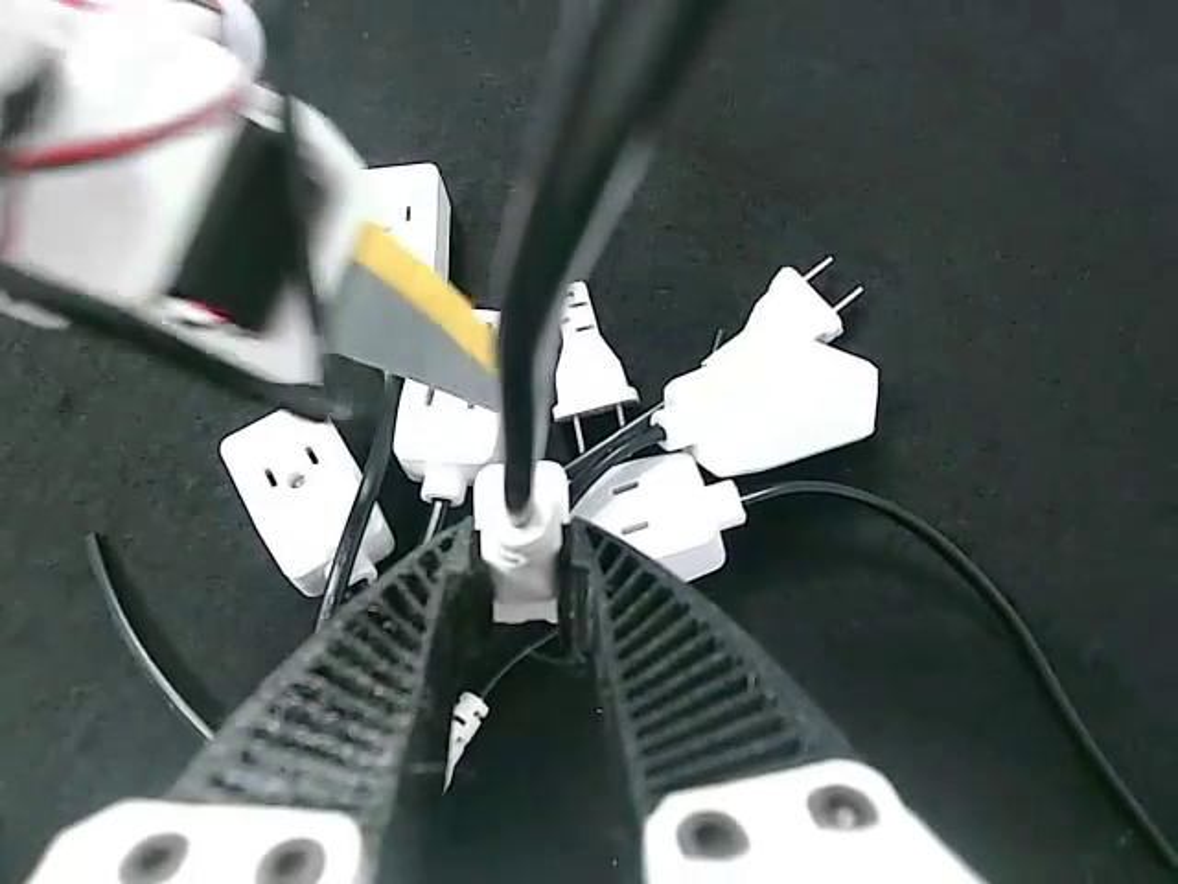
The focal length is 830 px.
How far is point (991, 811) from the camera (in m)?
0.184
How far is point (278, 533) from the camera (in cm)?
20.6
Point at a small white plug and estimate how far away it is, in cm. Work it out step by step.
Position in the image: (518, 553)
Endpoints: (479, 542), (562, 542)
Apparent span = 562 − 479 = 83 px
Physical span ≈ 1.3 cm
Distance = focal length × physical span / apparent span = 830 × 1.3 / 83 = 13.0 cm
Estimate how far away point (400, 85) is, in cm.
29.0
